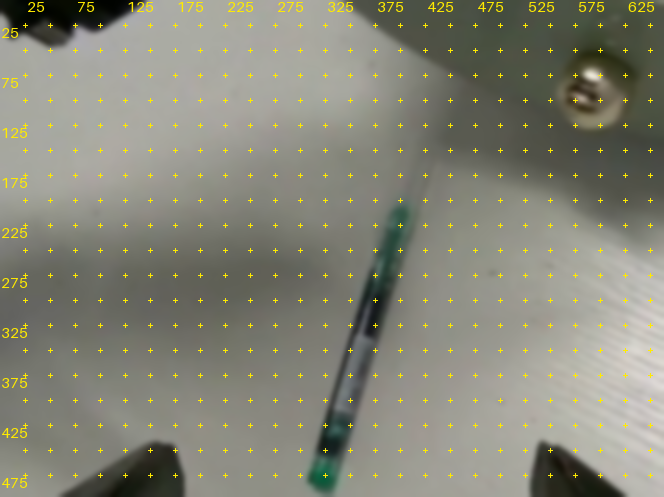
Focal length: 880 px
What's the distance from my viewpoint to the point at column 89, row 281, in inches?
16.7 inches
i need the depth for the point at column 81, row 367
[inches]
15.9 inches
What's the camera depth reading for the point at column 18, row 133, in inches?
19.4 inches
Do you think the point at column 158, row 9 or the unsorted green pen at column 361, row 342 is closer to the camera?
the unsorted green pen at column 361, row 342
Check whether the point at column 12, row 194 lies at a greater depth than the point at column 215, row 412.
yes
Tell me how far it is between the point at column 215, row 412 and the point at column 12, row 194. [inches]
7.5 inches
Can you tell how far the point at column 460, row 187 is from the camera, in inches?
13.7 inches
